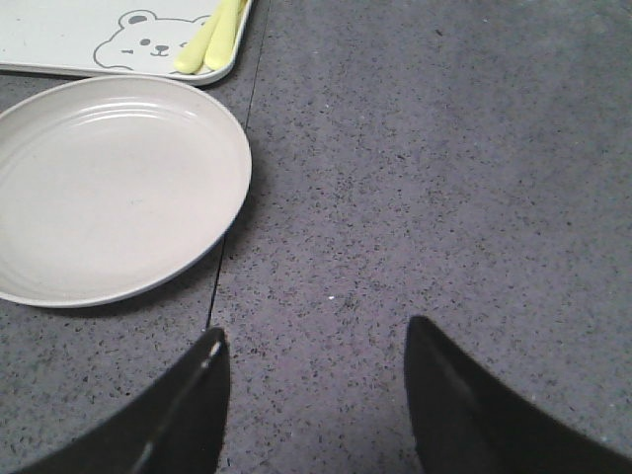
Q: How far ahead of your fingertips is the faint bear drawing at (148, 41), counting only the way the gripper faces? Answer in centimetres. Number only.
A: 38
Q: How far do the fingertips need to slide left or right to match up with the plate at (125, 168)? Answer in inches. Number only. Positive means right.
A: -5
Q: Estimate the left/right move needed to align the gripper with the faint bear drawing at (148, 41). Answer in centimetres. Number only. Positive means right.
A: -15
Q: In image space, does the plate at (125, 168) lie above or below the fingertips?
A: above
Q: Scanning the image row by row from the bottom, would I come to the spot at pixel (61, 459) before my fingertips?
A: yes
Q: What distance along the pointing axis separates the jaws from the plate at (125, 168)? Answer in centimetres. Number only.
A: 25
